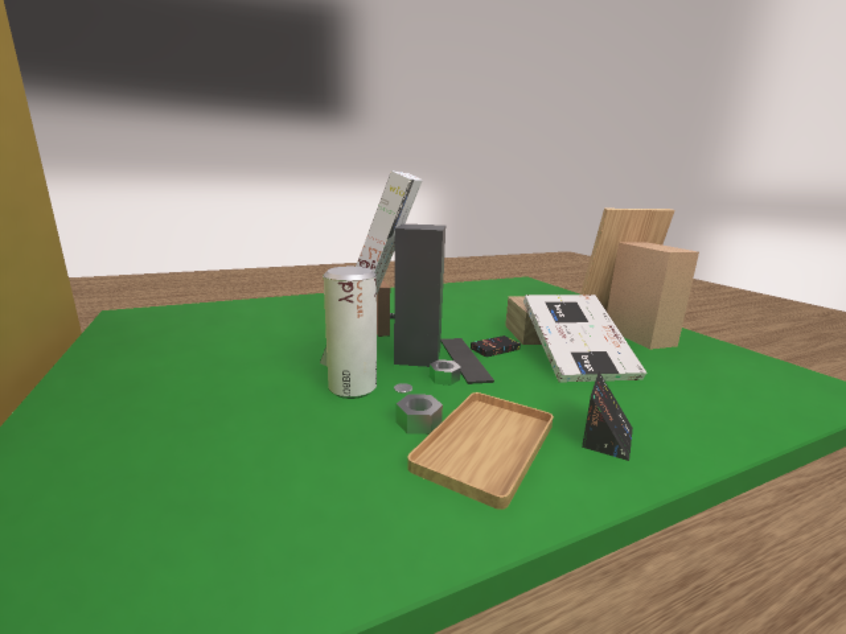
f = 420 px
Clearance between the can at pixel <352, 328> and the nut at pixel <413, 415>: 0.05 m
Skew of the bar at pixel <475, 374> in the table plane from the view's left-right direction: 79°
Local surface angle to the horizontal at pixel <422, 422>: 88°
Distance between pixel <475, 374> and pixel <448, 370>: 0.04 m
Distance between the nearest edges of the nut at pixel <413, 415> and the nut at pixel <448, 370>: 0.06 m
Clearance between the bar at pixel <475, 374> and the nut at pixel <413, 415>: 0.08 m
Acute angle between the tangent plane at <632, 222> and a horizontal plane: 80°
